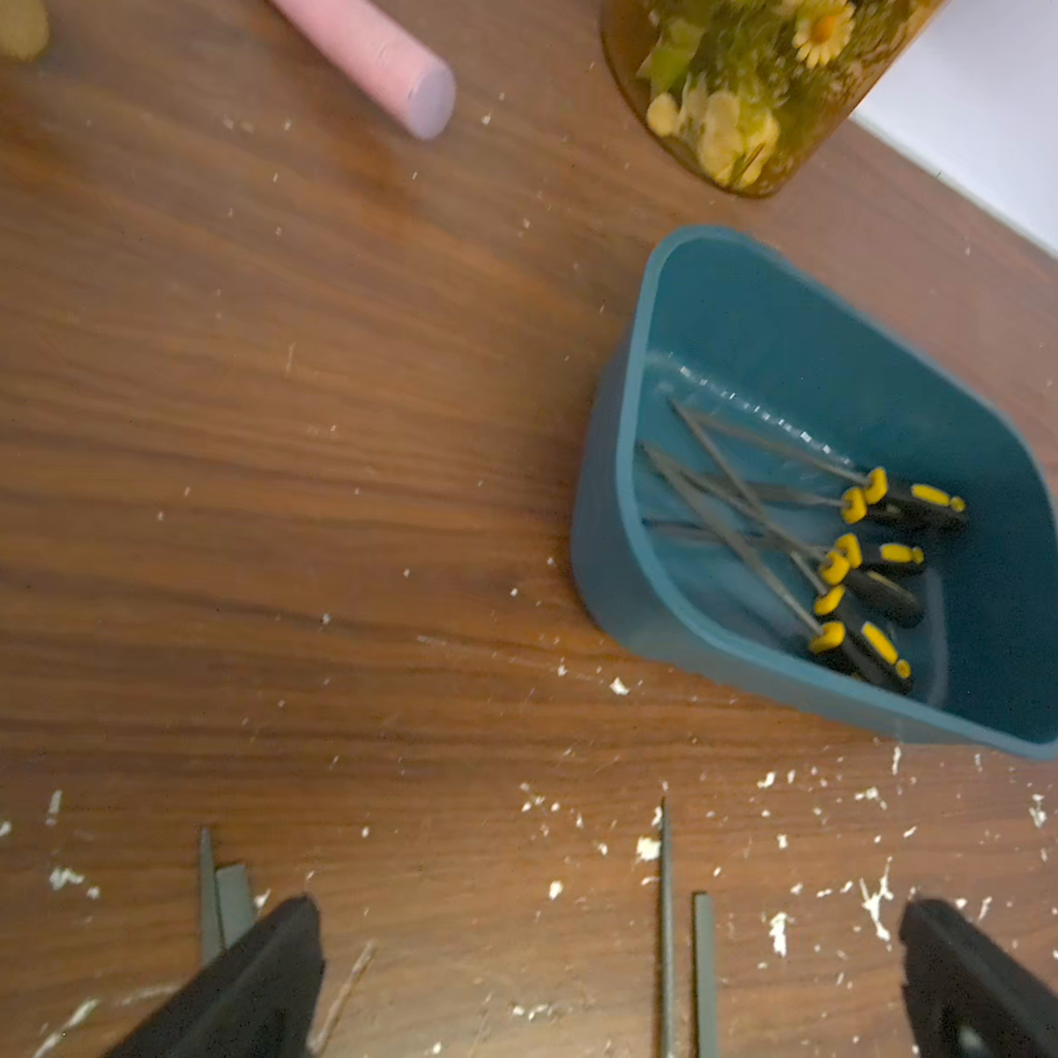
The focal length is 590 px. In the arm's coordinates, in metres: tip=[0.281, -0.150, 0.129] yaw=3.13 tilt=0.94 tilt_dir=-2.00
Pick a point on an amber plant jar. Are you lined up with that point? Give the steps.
Amber plant jar: at (740, 78)
Going straight down, the gripper lands at: (430, 867)
Offset right in the picture ≈ 0.106 m
Offset up in the picture ≈ 0.343 m
Picture right, in the arm's axes = (cos(yaw), sin(yaw)) = (cos(3.13), sin(3.13)) = (-1.000, 0.012)
Picture up, in the arm's axes = (-sin(yaw), cos(yaw)) = (-0.012, -1.000)
Move = offset right · picture right + offset up · picture up = 0.106 · (-1.000, 0.012) + 0.343 · (-0.012, -1.000) = (-0.110, -0.342) m
Target = tip + move = (0.281, -0.150) + (-0.110, -0.342) = (0.171, -0.492) m
Length of the move = √((-0.110)² + (-0.342)²) = 0.359 m
Lined up (within 0.02 m)? 0.359 ≥ 0.02, so no
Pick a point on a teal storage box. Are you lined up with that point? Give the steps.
Teal storage box: at (746, 343)
Going straight down, the gripper lands at: (430, 867)
Offset right in the picture ≈ 0.114 m
Offset up in the picture ≈ 0.204 m
Picture right, in the arm's axes = (cos(yaw), sin(yaw)) = (cos(3.13), sin(3.13)) = (-1.000, 0.012)
Picture up, in the arm's axes = (-sin(yaw), cos(yaw)) = (-0.012, -1.000)
Move = offset right · picture right + offset up · picture up = 0.114 · (-1.000, 0.012) + 0.204 · (-0.012, -1.000) = (-0.116, -0.203) m
Target = tip + move = (0.281, -0.150) + (-0.116, -0.203) = (0.165, -0.353) m
Length of the move = √((-0.116)² + (-0.203)²) = 0.234 m
Lined up (within 0.02 m)? 0.234 ≥ 0.02, so no
